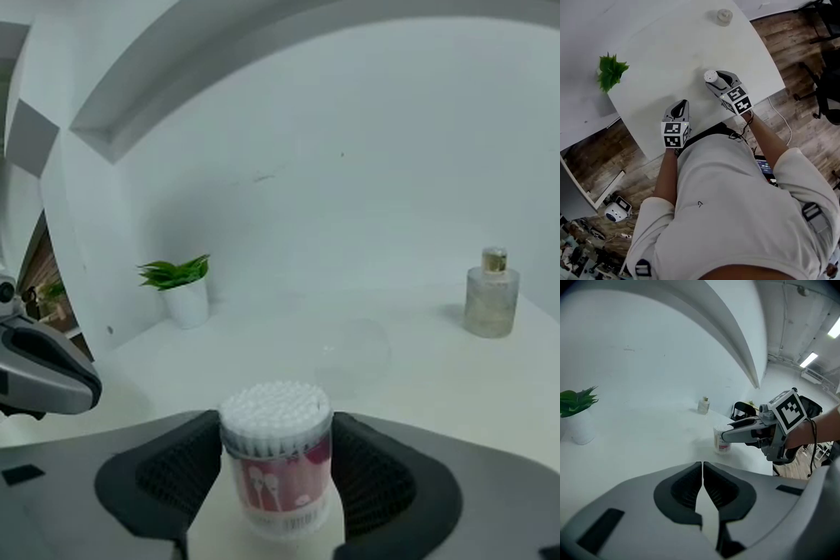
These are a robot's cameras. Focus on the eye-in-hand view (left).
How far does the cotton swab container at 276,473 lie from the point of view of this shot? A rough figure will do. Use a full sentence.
The distance between the lens and the cotton swab container at 276,473 is 7 centimeters.
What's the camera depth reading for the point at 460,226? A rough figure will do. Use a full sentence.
The distance from the camera to the point at 460,226 is 34 centimeters.
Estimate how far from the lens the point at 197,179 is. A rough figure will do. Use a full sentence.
The point at 197,179 sits 54 centimeters from the camera.
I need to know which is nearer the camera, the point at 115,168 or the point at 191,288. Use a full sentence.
Between the point at 115,168 and the point at 191,288, the one more in the foreground is the point at 191,288.
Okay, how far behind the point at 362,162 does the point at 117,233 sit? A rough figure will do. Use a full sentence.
The extra depth of the point at 117,233 over the point at 362,162 is 30 centimeters.
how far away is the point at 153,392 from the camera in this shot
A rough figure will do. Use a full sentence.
The distance from the camera to the point at 153,392 is 25 centimeters.
